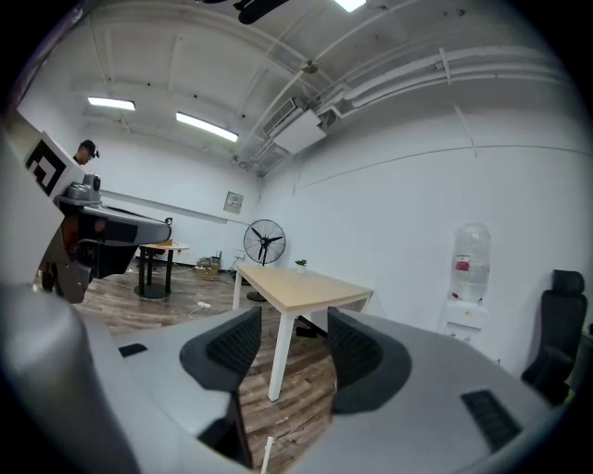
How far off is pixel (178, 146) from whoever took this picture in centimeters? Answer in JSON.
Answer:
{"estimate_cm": 248}
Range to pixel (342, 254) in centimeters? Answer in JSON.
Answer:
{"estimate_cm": 153}
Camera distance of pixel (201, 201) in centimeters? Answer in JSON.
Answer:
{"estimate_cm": 302}
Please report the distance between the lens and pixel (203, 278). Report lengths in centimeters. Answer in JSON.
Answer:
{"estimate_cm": 262}
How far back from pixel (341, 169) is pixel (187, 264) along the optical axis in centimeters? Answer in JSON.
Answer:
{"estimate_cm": 121}
